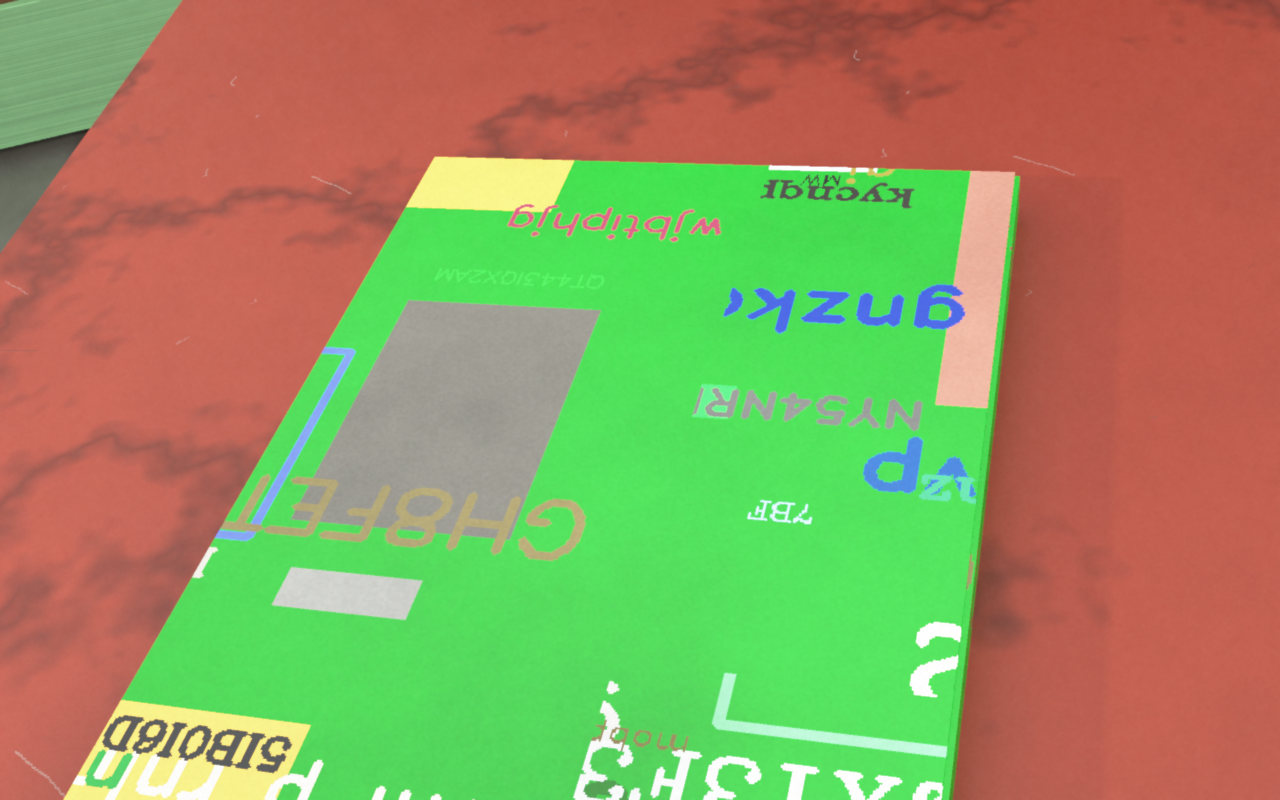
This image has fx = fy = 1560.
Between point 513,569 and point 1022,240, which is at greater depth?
Point 1022,240
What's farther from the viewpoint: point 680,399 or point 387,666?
Point 680,399
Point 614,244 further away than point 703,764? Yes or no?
Yes
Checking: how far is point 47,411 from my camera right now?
Approx. 0.322 m
